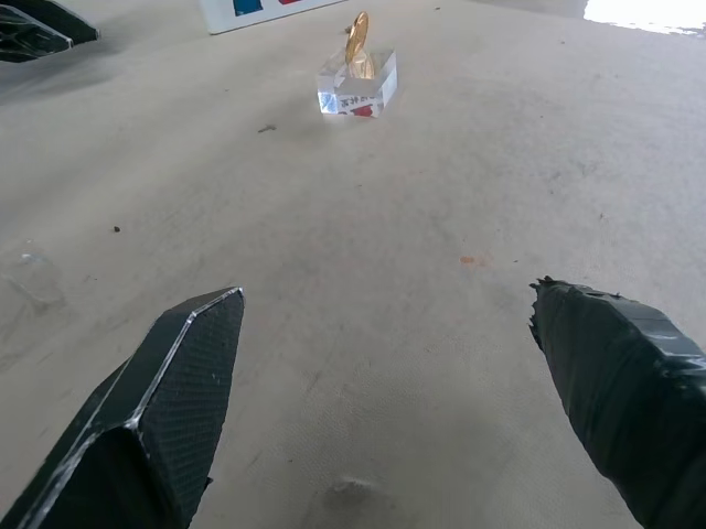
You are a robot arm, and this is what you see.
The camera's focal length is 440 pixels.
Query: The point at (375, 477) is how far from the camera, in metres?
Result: 0.102 m
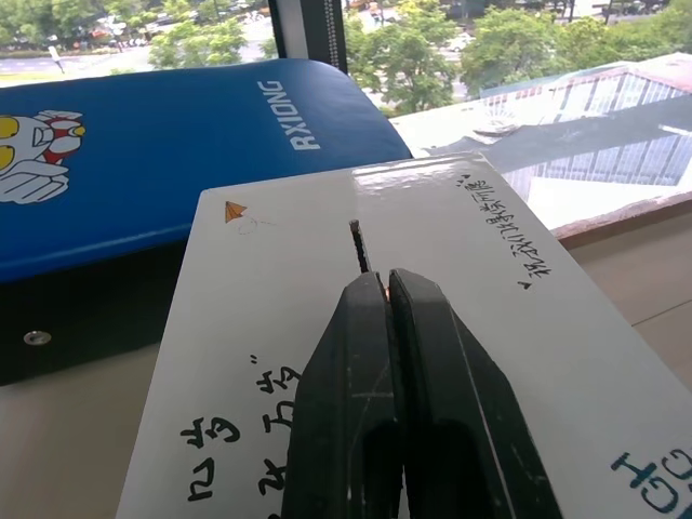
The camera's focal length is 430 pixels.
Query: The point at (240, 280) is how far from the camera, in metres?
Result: 0.128 m
